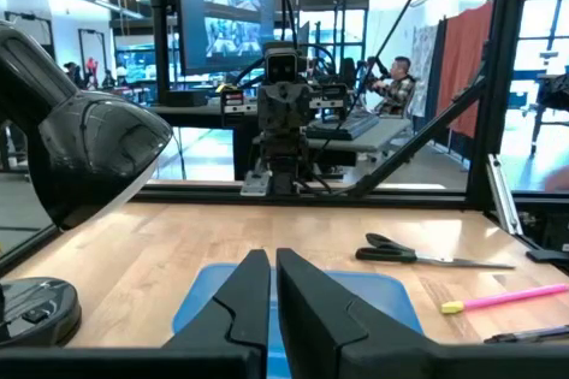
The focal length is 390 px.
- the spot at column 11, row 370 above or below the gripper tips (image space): below
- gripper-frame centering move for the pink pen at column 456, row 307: 23.2 cm right and 20.2 cm down
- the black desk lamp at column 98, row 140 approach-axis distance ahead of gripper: 21.9 cm
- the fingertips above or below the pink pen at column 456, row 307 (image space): above
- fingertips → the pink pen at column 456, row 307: 39.9 cm
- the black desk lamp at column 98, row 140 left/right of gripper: left
